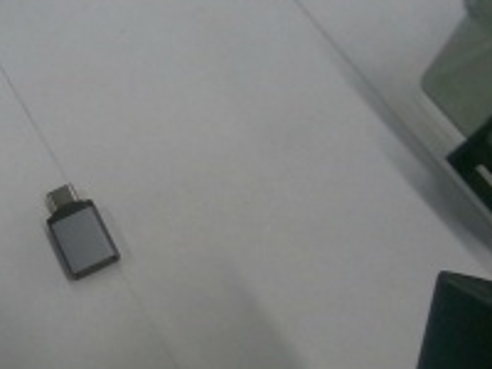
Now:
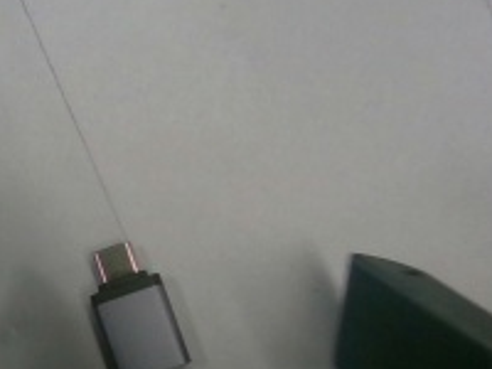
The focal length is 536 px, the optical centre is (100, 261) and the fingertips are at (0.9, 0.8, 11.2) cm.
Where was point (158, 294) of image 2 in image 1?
[91, 212]
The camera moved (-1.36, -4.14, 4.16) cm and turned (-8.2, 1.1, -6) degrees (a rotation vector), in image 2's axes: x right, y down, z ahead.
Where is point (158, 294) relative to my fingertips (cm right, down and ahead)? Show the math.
Match in image 1: (91, 212)
Lens distortion: small
With the camera's turn undone = (91, 212) rotated by (8.2, -1.1, 6) degrees = (90, 132)
Parallax in y = 132 - 294 = -162 px
Pixels from centre = 132 - 261 = -129 px
Depth = (focal length * move down - pixels from centre * move ahead) / parallax = (536 * (-4.14) - (-129) * 4.16) / (-162) = (-2219.04 - (-536.64)) / (-162) = -1682.4 / (-162) = 10.4 cm
Right of the camera = (x - centre x) * depth / focal length = (158 - 100) * 10.4 / 536 = 1.1 cm
Down from the camera = (y - centre y) * depth / focal length = (294 - 261) * 10.4 / 536 = 0.6 cm
From the fingertips = (right, down, depth) - fingertips = (1.1, 0.6, 10.4) - (0.9, 0.8, 11.2) = (0.2, -0.2, -0.8) cm
Between the fingers? yes
